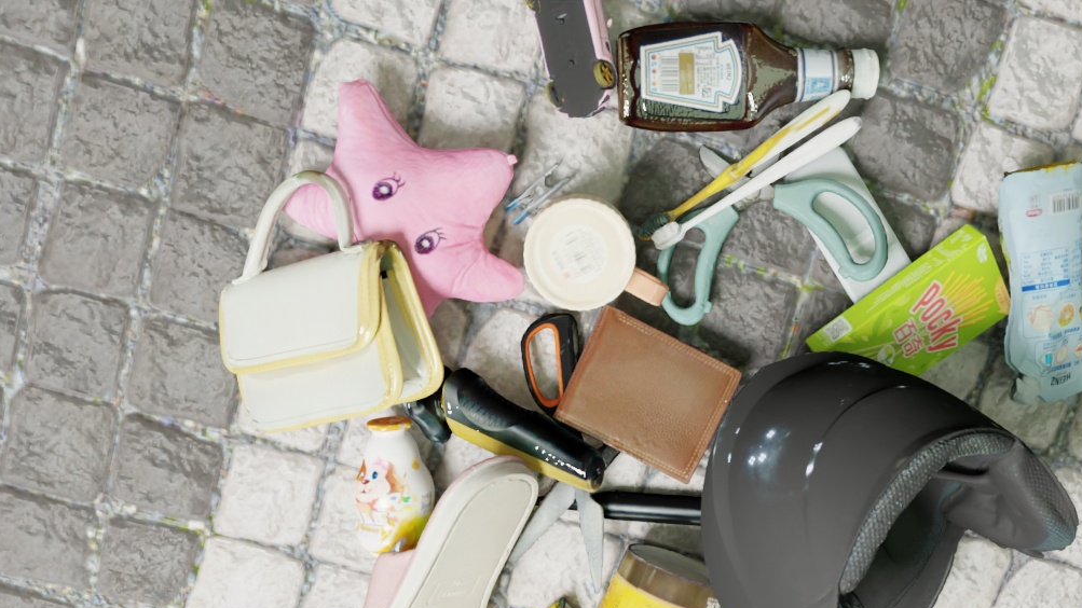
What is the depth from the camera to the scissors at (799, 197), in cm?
76.5
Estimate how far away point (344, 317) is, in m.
0.69
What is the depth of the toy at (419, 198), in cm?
73.0
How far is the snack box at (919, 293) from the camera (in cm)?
78.6
